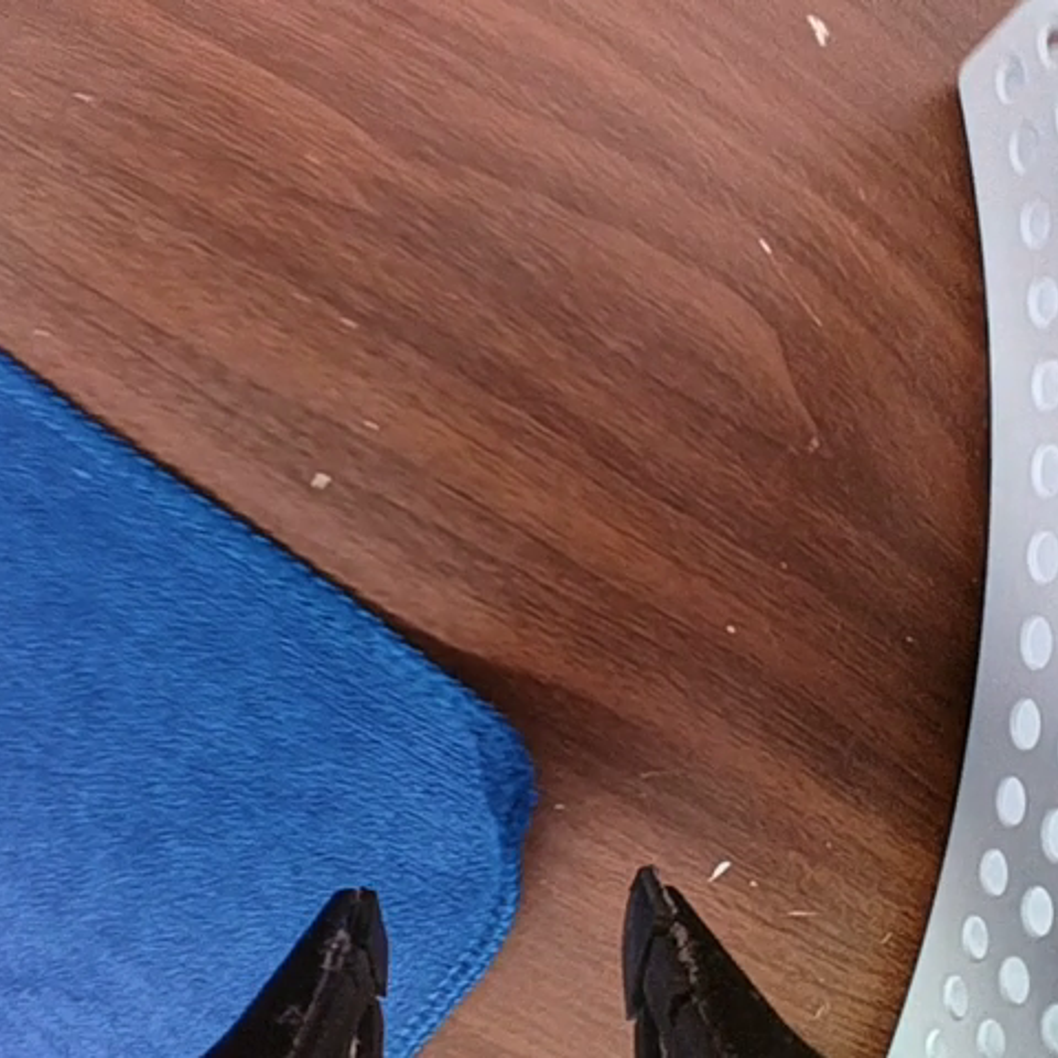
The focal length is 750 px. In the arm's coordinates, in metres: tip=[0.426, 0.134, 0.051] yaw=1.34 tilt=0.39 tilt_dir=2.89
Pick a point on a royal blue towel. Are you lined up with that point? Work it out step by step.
Royal blue towel: at (95, 743)
Where the gripper would land: (505, 814)
Offset right in the picture ≈ -0.082 m
Offset up in the picture ≈ 0.011 m
Picture right, in the arm's axes = (cos(yaw), sin(yaw)) = (cos(1.34), sin(1.34)) = (0.229, 0.973)
Picture up, in the arm's axes = (-sin(yaw), cos(yaw)) = (-0.973, 0.229)
Move = offset right × picture right + offset up × picture up = -0.082 × (0.229, 0.973) + 0.011 × (-0.973, 0.229) = (-0.029, -0.077) m
Target = tip + move = (0.426, 0.134) + (-0.029, -0.077) = (0.397, 0.057) m
Length of the move = √((-0.029)² + (-0.077)²) = 0.082 m
Lined up (within 0.02 m)? 0.082 ≥ 0.02, so no
